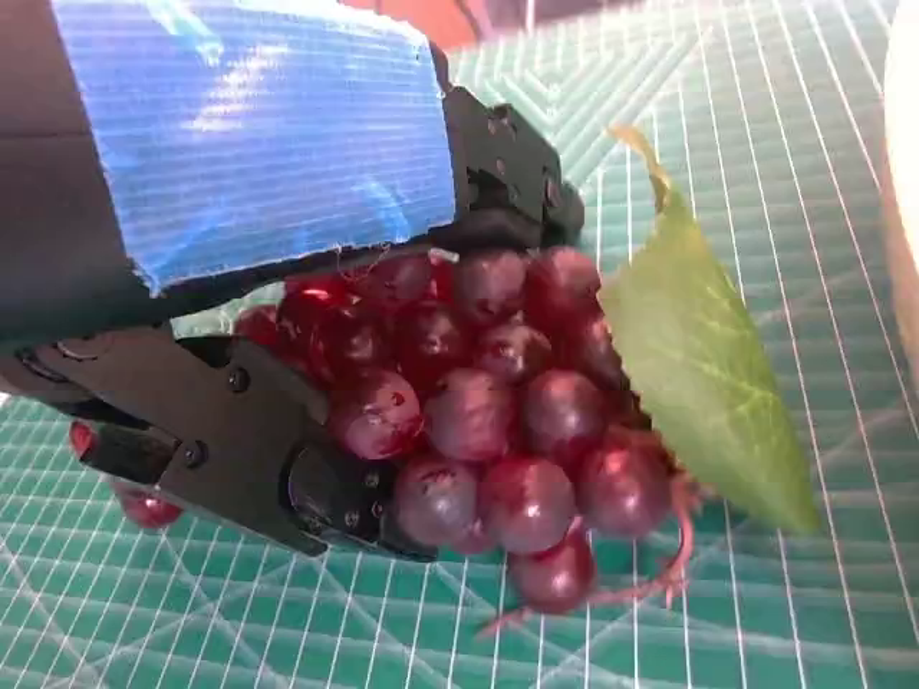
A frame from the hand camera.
**Estimate how far from the lens the grape near x=487, y=429 is.
(a) 0.056 m
(b) 0.098 m
(c) 0.032 m**
b

**The grape near x=487, y=429: how wide?**
0.016 m

